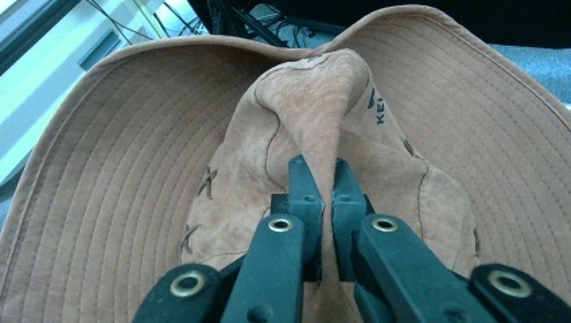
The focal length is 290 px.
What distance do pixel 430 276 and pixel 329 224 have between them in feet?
0.110

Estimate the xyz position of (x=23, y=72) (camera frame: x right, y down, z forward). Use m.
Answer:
(-0.928, -0.318, 1.028)

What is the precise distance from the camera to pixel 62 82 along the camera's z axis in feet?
3.798

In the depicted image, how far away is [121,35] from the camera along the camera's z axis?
1.287 meters

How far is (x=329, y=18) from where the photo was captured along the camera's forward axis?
136.7cm

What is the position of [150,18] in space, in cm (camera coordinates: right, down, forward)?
(-64.3, -68.2, 137.7)

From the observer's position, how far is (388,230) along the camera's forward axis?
0.070 meters

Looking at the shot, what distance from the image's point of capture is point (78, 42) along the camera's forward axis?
1.152 m

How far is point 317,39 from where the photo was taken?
1.536 meters

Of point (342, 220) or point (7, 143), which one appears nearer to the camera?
point (342, 220)

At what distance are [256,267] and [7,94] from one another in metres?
1.376

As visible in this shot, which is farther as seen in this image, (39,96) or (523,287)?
(39,96)

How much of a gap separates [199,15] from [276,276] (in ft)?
4.920

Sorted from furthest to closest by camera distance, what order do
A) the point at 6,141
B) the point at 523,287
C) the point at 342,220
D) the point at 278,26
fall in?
the point at 278,26, the point at 6,141, the point at 342,220, the point at 523,287

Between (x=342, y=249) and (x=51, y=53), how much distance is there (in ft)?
4.611

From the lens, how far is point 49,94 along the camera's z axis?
112.9 centimetres

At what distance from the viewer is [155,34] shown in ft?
4.702
